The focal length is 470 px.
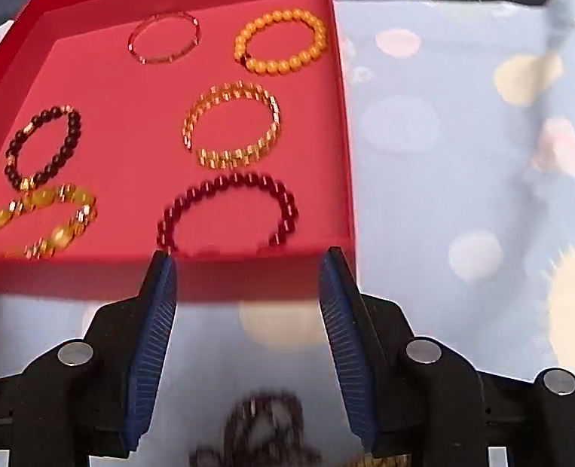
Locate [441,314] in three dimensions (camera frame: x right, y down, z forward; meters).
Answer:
(0.064, 0.035, 0.186)

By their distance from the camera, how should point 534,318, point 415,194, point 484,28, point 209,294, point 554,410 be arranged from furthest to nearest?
point 484,28, point 415,194, point 209,294, point 534,318, point 554,410

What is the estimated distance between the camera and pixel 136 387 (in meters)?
0.08

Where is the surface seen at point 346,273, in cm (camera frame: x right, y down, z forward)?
(1.4, 1.0, 11.0)

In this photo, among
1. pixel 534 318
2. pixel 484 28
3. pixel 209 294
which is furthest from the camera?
pixel 484 28

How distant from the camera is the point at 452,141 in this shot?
22.9cm

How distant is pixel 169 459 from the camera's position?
0.563 ft

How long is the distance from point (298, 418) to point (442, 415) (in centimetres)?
11.5

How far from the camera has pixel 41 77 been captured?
1.044 feet

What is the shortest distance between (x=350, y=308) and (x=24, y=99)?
0.32m

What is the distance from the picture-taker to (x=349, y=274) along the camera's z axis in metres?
0.11

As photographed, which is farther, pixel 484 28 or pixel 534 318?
pixel 484 28

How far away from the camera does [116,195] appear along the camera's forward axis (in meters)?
0.24

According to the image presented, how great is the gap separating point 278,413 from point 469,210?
0.12m

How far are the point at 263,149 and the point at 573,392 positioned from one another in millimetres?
197

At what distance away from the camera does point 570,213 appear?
183 millimetres

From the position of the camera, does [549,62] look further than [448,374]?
Yes

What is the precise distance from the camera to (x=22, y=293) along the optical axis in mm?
213

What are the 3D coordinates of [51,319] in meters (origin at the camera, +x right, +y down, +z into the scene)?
(-0.116, 0.047, 0.212)

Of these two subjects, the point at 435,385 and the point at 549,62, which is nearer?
the point at 435,385

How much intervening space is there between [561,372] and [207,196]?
18.9 centimetres

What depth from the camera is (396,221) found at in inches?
8.34

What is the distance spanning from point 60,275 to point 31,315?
53 mm
